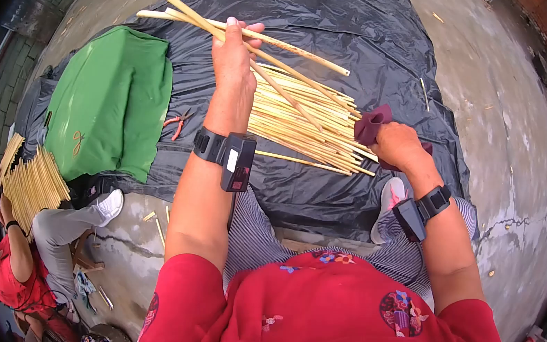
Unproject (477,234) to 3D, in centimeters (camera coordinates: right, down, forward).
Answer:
(104.1, 32.4, 67.9)

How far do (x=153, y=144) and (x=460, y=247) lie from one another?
104.6cm

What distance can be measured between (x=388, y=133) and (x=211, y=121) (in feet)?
0.915

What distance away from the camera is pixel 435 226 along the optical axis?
9.55 inches

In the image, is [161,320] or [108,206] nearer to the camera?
[161,320]

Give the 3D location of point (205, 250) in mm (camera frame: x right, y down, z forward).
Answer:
(-89, 102, 253)

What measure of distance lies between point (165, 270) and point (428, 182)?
379 millimetres

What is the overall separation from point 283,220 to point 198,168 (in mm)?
553

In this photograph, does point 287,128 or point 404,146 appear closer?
point 404,146

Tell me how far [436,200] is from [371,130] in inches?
6.29

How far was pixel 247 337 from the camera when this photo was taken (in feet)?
0.507

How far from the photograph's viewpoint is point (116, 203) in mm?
802

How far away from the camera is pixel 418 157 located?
0.889ft

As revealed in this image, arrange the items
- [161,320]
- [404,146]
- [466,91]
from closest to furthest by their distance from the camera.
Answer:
[161,320], [404,146], [466,91]

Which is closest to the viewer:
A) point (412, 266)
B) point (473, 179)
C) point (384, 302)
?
point (384, 302)

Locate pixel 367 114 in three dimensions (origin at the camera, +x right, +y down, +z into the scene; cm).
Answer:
(15.8, -9.6, 32.8)

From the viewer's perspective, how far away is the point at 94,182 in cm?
83.4

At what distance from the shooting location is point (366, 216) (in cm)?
73.2

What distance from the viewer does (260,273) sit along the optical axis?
0.268 metres

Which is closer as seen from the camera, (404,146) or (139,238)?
(404,146)

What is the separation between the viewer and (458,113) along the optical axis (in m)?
0.770

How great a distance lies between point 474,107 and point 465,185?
0.532 m

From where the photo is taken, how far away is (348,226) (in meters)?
0.729
